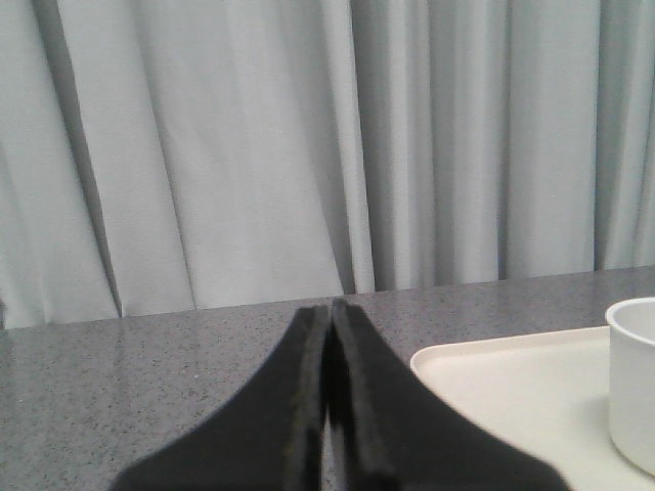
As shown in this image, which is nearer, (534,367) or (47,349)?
(534,367)

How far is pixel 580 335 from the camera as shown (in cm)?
47.1

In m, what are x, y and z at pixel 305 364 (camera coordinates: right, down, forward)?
(-0.004, 0.025, 0.089)

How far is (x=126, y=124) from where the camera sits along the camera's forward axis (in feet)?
1.87

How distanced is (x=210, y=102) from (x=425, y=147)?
11.03 inches

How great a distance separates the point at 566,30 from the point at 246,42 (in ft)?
1.31

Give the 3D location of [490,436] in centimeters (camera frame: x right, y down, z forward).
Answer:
(2.1, 2.8, 6.7)

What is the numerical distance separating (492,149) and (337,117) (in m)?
0.21

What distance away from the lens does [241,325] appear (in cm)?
57.1

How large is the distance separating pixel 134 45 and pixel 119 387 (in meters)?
0.36

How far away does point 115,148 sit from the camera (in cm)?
57.2

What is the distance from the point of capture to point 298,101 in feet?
2.00

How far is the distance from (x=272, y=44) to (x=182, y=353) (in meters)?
0.36

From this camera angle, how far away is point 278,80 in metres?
0.59

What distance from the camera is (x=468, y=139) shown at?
0.65 m

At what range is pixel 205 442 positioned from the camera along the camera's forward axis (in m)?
0.06

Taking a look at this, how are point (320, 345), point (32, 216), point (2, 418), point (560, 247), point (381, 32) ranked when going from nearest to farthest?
1. point (320, 345)
2. point (2, 418)
3. point (32, 216)
4. point (381, 32)
5. point (560, 247)

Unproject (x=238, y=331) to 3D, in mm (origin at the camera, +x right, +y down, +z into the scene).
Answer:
(-99, 121, 555)

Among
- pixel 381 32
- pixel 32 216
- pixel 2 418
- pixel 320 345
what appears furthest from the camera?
pixel 381 32

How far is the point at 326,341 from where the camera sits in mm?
107

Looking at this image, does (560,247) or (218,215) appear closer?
(218,215)

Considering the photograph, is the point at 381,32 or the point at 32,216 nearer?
the point at 32,216

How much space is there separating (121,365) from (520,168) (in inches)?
21.50
